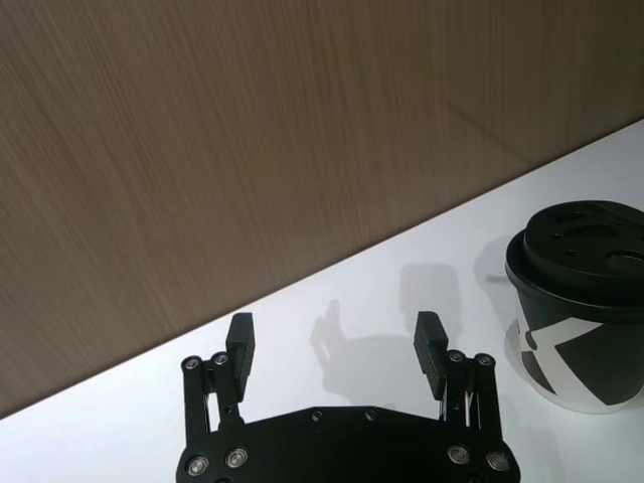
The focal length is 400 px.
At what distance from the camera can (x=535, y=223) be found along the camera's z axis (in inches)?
8.86

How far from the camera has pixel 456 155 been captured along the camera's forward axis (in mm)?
458

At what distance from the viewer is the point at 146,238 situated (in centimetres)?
33.3

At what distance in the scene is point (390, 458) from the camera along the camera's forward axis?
111mm

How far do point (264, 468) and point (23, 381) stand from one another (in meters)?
0.331

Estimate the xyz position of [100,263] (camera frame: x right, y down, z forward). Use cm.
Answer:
(-18.1, 1.6, 32.3)

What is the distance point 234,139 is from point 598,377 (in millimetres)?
300

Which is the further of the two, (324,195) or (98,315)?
(324,195)

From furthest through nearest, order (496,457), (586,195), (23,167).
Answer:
(586,195)
(23,167)
(496,457)

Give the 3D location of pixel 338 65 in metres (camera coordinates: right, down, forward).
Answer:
(0.016, -0.157, 0.349)

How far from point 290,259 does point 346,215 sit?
75 millimetres

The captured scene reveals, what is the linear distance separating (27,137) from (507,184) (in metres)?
0.501

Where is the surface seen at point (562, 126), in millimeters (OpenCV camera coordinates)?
(325, -158, 528)

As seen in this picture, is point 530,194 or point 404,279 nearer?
point 404,279

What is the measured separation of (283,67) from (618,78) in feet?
1.623

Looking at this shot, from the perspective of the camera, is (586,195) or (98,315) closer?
(98,315)

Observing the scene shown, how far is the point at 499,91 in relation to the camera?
0.448 meters

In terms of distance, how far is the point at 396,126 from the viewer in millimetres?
404

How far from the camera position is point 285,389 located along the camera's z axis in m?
0.301

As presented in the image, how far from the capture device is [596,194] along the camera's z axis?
441 millimetres

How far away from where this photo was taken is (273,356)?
333 mm

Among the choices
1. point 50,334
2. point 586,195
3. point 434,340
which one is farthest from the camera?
point 586,195

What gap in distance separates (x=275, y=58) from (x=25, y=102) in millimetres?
179
